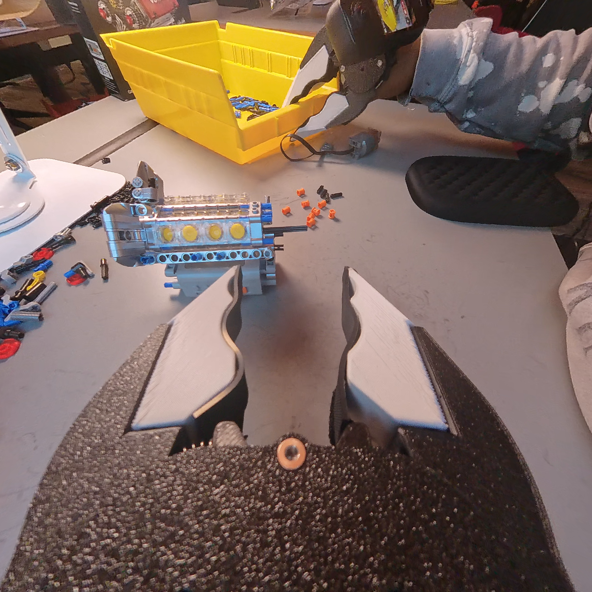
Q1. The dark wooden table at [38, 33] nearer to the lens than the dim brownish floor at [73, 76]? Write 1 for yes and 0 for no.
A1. 1

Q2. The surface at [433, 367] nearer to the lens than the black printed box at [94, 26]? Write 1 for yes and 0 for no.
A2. 1

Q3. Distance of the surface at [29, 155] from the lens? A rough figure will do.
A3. Roughly 36 cm

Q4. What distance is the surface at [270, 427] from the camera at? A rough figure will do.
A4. Roughly 16 cm

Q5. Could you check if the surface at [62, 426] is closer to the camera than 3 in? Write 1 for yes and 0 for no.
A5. 0

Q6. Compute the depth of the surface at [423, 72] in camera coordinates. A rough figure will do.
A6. Roughly 30 cm

